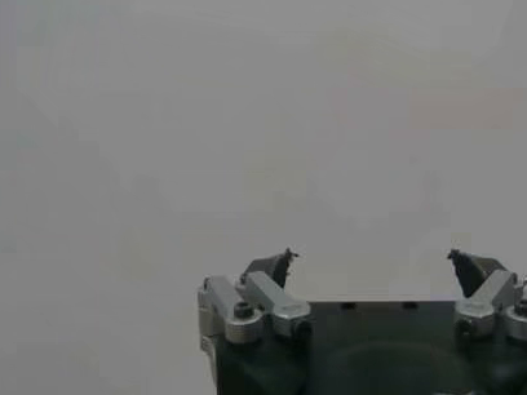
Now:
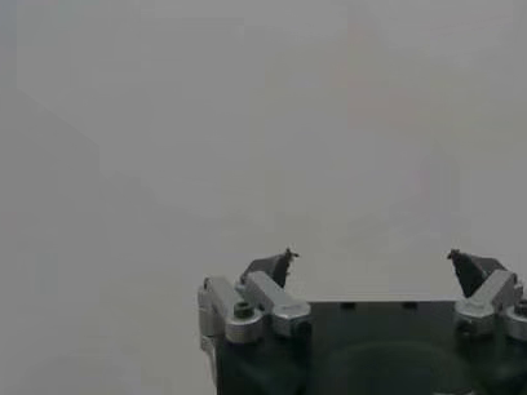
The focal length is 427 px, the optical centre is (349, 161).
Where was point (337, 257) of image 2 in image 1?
[317, 270]
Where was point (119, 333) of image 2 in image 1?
[93, 340]
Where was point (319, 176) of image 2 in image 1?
[303, 189]
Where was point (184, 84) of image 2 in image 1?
[172, 92]
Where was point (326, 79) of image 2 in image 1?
[313, 94]
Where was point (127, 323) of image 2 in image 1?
[101, 329]
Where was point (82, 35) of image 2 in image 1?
[71, 38]
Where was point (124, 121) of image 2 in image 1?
[110, 126]
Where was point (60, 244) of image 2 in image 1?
[36, 247]
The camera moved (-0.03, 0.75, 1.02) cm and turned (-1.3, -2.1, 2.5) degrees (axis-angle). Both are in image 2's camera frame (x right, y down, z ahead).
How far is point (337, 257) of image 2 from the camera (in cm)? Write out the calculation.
Same point in image 1: (317, 270)
Lens distortion: small
With the camera's turn undone = (317, 270) rotated by (1.3, 2.1, -2.5) degrees = (337, 260)
Shift in y = 260 − 257 = 3 px, too small to triangulate
Estimated depth ≈ 59.8 cm
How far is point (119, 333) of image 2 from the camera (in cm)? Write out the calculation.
Same point in image 1: (93, 340)
Lens distortion: small
With the camera's turn undone = (93, 340) rotated by (1.3, 2.1, -2.5) degrees = (124, 335)
Shift in x = 124 − 119 = 5 px, too small to triangulate
Estimated depth ≈ 56.1 cm
